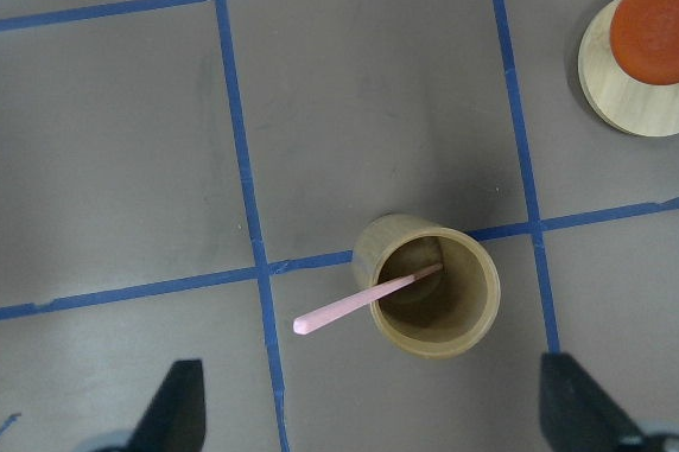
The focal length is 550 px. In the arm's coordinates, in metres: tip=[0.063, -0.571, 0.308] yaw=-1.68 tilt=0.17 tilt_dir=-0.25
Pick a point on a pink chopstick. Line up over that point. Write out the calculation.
Pink chopstick: pixel (327, 314)
Going straight down, the gripper lands at: (345, 298)
Gap right in the image ≈ -0.011 m
Gap up in the image ≈ -0.004 m
Image right, in the arm's axes = (cos(yaw), sin(yaw)) = (cos(-1.68), sin(-1.68)) = (-0.109, -0.994)
Image up, in the arm's axes = (-sin(yaw), cos(yaw)) = (0.994, -0.109)
Move = gap right * image right + gap up * image up = -0.011 * (-0.109, -0.994) + (-0.004) * (0.994, -0.109) = (-0.003, 0.011) m
Target = tip + move = (0.063, -0.571) + (-0.003, 0.011) = (0.060, -0.560) m
Distance to move = sqrt((-0.003)^2 + 0.011^2) = 0.011 m
Lined up before the move (within 0.02 m)? 0.011 < 0.02, so yes
